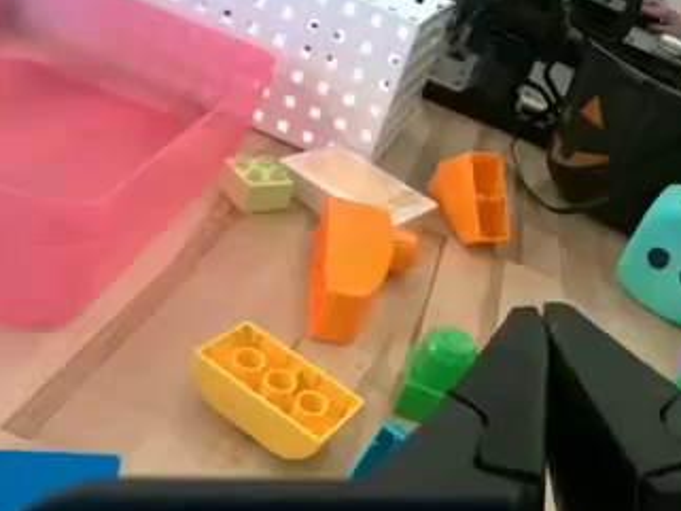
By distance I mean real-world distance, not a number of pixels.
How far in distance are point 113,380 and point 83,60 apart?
0.952 feet

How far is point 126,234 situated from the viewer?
328mm

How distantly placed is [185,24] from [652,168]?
0.37 metres

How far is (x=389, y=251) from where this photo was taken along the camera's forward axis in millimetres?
374

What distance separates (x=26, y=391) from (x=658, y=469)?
0.27 metres

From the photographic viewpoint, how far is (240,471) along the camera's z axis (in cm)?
27.7

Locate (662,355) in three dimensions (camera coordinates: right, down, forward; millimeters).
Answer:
(214, 68, 431)

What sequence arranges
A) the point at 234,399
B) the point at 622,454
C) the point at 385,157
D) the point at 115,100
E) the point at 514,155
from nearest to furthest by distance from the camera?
the point at 622,454 < the point at 234,399 < the point at 115,100 < the point at 385,157 < the point at 514,155

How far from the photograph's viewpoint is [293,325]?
35.6 cm

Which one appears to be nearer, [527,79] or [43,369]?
[43,369]

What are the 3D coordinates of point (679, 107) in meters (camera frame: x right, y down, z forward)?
(0.264, -0.116, 0.494)

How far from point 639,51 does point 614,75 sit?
0.14 metres

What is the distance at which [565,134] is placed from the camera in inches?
23.12

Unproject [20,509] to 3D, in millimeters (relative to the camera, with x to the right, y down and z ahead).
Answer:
(-84, 68, 209)

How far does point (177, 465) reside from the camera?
272 mm

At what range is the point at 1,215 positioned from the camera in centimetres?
27.3

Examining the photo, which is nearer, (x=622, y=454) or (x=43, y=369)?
(x=622, y=454)

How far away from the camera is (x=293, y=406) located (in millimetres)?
282

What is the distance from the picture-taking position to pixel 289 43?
48.0 centimetres

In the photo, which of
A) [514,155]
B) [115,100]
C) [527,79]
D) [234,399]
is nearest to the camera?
[234,399]

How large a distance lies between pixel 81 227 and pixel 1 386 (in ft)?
0.21

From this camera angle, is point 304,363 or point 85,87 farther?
point 85,87

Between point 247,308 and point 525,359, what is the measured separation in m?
0.28
